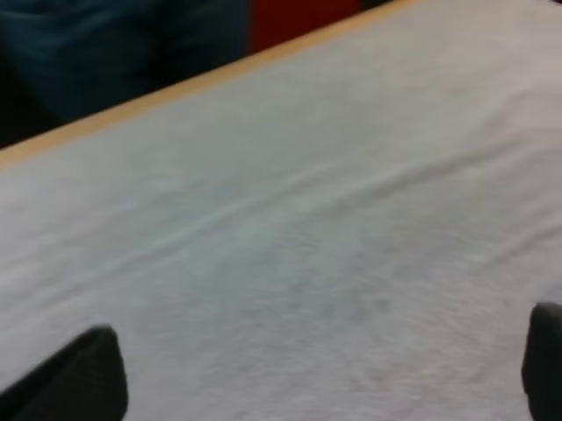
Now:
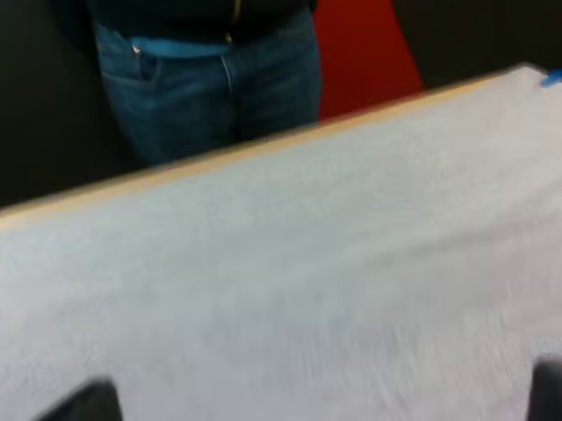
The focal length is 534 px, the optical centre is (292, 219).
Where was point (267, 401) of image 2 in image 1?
out of view
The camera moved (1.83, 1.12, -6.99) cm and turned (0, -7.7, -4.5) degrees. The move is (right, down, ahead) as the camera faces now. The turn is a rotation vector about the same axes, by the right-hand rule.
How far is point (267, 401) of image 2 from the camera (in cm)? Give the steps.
In image 1: out of view, so can't triangulate
Depth by eye ≈ 46.8 cm
